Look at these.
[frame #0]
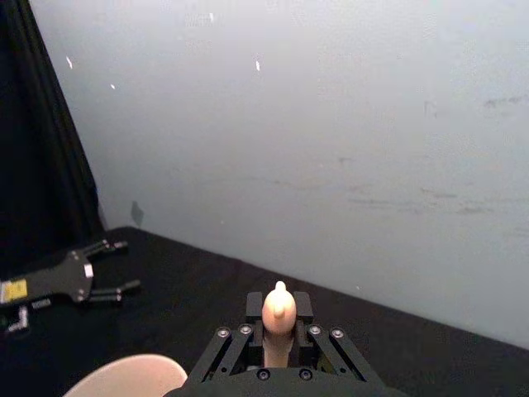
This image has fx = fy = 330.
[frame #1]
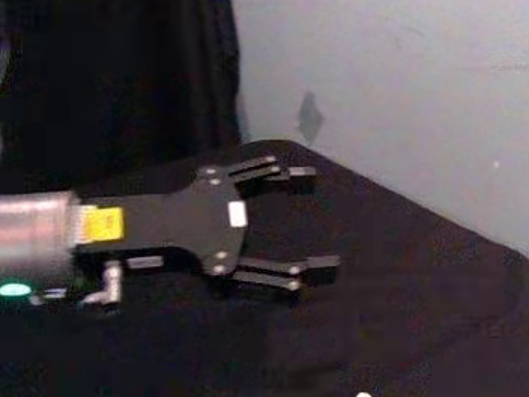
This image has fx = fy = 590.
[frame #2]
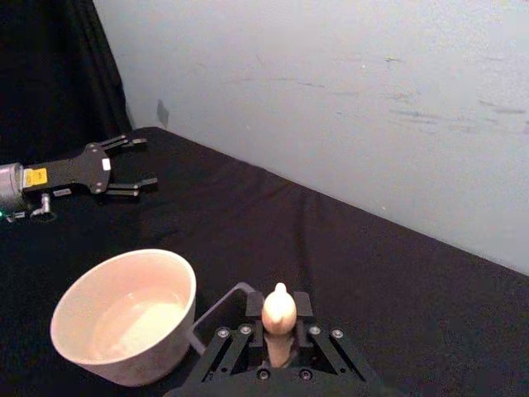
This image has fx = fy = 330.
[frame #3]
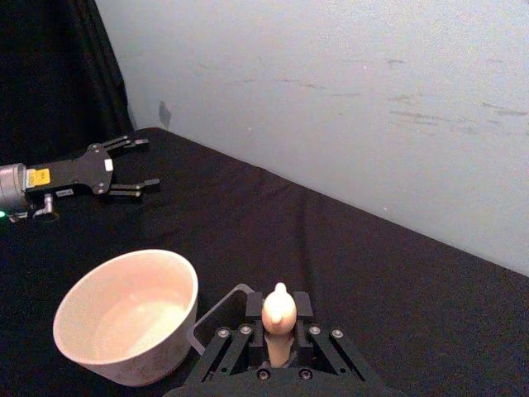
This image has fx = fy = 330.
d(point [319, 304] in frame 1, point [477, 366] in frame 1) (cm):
14.3
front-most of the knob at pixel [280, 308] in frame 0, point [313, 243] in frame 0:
knob at pixel [280, 308] in frame 0
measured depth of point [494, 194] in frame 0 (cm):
35.4
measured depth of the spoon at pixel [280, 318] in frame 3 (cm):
13.8
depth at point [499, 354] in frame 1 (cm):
40.4
